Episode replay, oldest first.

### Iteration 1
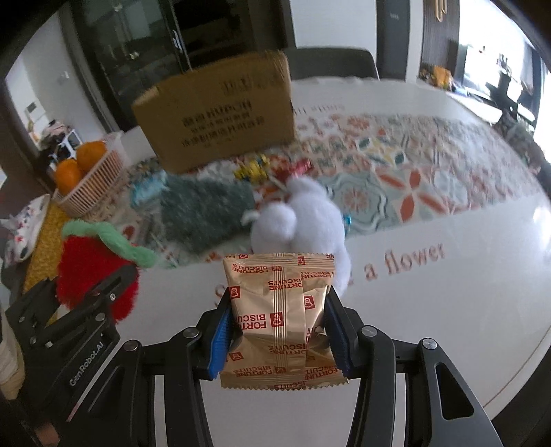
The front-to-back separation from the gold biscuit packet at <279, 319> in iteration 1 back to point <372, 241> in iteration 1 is 5.2 inches.
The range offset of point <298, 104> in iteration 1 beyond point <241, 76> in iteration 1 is 8.3 inches.

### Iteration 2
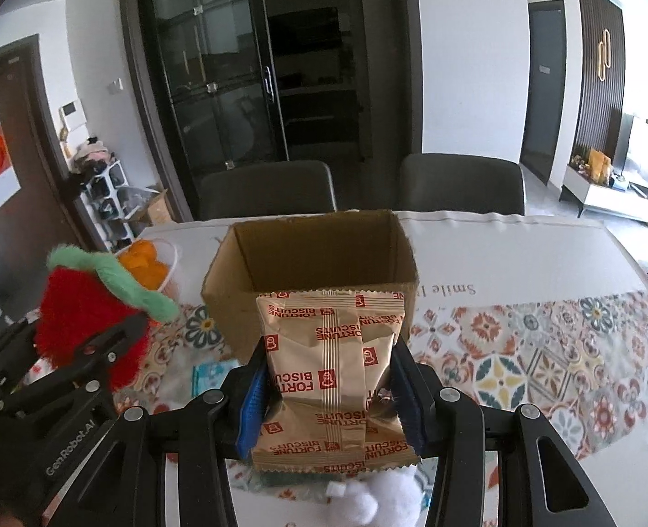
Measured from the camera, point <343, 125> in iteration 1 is 14.1 inches away.

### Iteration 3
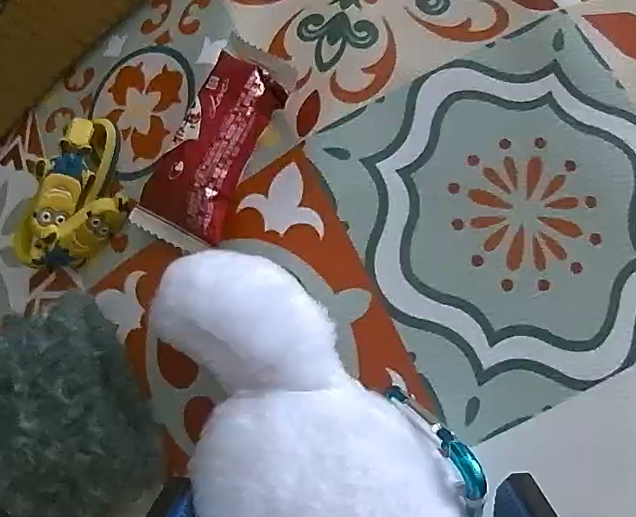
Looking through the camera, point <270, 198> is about 6.2 inches away.

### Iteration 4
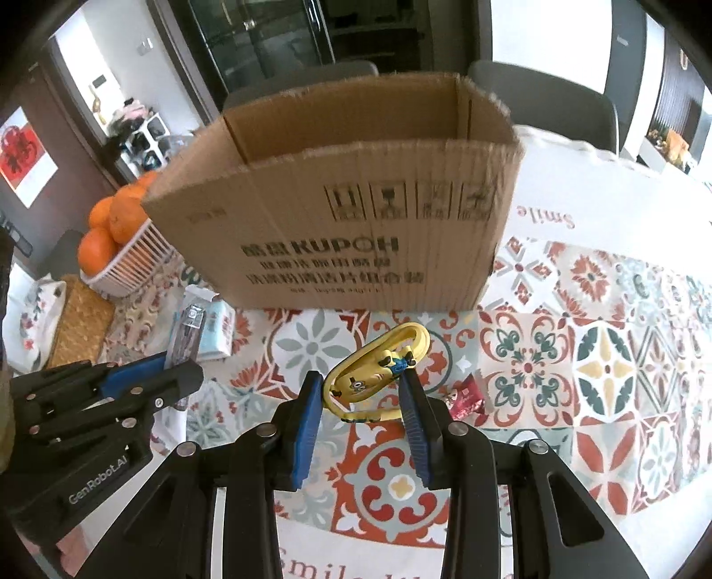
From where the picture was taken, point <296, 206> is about 5.2 inches away.
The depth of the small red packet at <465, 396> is 6.9 inches.
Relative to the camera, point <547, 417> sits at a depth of 6.6 inches.

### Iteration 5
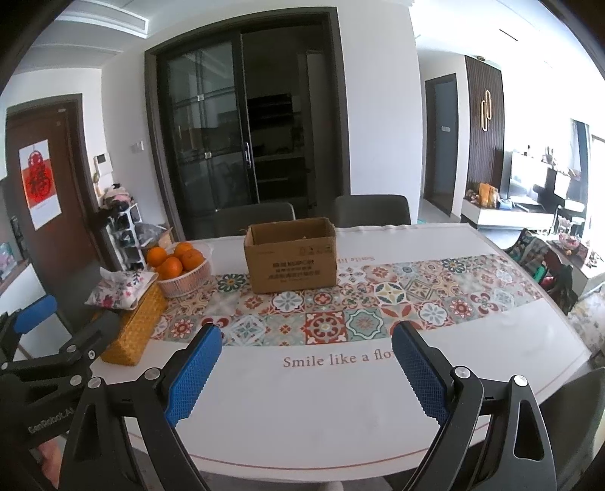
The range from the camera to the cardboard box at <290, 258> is 22.7 inches.
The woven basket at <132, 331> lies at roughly 16.7 inches from the camera.
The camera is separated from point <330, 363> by 16.9 inches.
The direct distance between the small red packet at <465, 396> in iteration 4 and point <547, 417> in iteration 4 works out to 3.1 inches.
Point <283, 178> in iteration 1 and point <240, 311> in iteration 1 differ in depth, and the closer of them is point <240, 311> in iteration 1.
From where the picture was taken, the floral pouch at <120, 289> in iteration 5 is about 17.7 inches away.
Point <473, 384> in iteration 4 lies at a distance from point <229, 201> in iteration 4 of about 7.7 inches.
